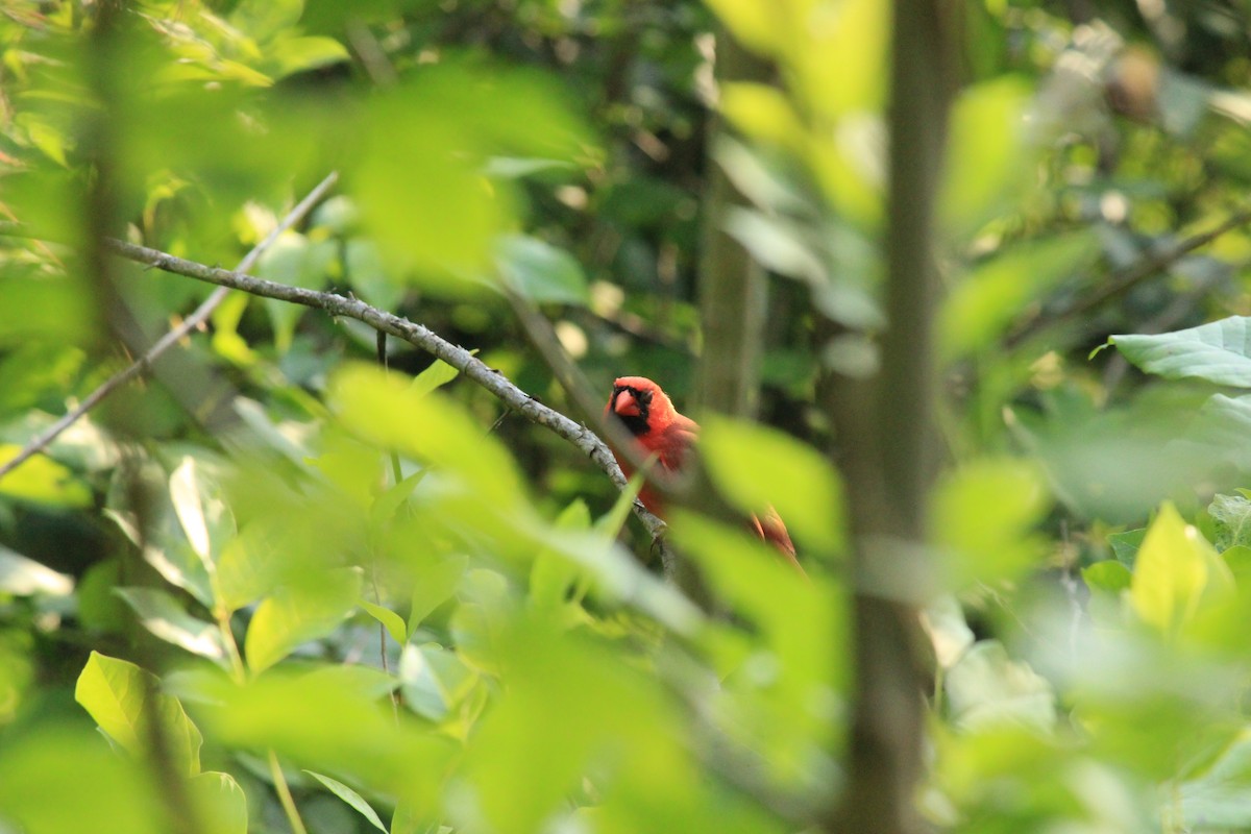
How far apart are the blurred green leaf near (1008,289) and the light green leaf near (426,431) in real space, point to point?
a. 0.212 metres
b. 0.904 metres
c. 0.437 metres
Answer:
a
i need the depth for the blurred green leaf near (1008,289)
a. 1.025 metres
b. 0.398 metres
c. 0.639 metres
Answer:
c
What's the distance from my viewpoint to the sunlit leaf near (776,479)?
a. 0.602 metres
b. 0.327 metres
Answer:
a
